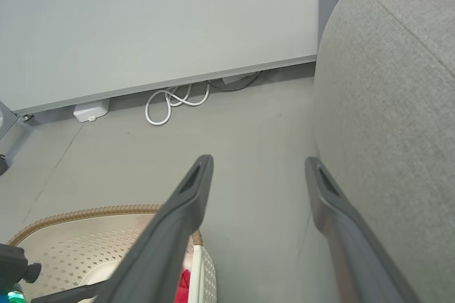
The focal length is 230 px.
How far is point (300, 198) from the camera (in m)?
0.454
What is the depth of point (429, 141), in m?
0.122
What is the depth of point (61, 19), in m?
0.492
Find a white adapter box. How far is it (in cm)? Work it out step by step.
Location: (90, 111)
Endpoints: (74, 115), (108, 108)
Span in pixels = sqrt((108 - 74)**2 + (115 - 108)**2) = 35 px
True span ~ 9.9 cm
Distance from the camera = focal length * true span / span in pixels = 230 * 9.9 / 35 = 65.1 cm
